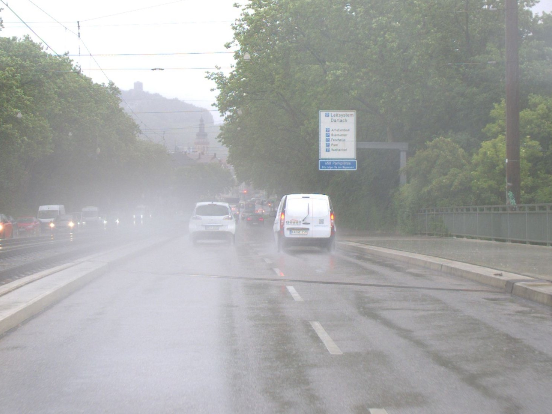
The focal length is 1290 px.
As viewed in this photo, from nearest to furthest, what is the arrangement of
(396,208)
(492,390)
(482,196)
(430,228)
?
(492,390) → (482,196) → (430,228) → (396,208)

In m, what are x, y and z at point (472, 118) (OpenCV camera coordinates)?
(10.15, -4.57, 66.86)

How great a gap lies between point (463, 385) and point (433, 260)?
1823 cm

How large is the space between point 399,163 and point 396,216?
2.87m

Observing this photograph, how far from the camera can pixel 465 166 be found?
5241 cm

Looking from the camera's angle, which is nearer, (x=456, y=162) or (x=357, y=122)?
(x=456, y=162)

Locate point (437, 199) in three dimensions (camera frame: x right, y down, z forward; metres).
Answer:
(7.22, -0.33, 57.59)

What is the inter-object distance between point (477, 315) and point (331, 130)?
50582 millimetres

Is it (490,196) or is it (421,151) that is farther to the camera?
(421,151)

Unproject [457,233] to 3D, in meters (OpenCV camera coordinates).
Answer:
(7.25, 1.04, 51.72)

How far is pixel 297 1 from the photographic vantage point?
229ft

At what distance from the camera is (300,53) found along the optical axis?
225 ft

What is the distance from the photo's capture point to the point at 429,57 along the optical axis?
65915mm

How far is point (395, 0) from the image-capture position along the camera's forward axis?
68.5 meters

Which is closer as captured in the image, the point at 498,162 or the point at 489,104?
the point at 498,162

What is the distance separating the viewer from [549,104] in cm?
5733

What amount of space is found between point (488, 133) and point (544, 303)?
4258cm

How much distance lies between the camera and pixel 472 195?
52425 mm

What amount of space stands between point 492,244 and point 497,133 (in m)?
15.2

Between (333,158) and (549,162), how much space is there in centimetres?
1528

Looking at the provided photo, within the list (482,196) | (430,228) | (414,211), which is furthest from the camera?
(414,211)

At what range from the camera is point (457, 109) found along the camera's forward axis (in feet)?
221

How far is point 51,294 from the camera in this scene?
16.2 meters
